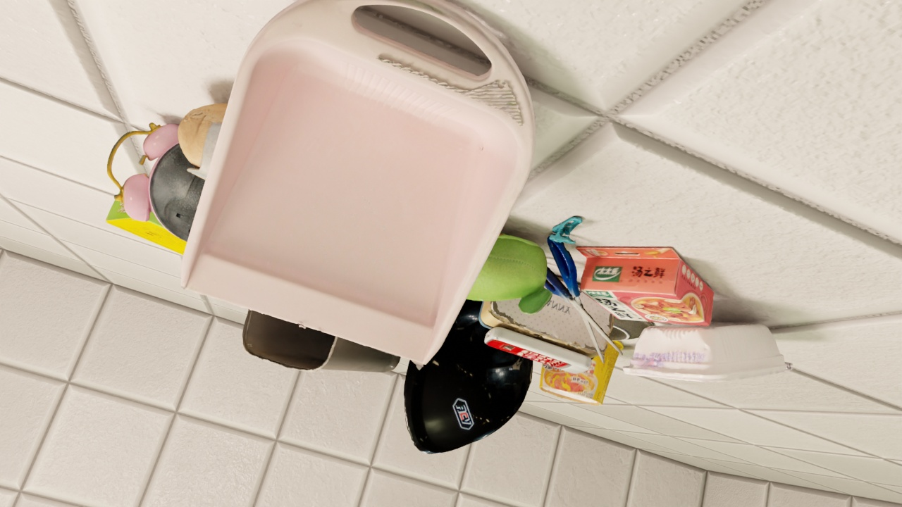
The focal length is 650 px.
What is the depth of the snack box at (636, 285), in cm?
71.6
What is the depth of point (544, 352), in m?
0.82
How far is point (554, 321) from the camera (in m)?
0.82
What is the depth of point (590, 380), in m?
1.06
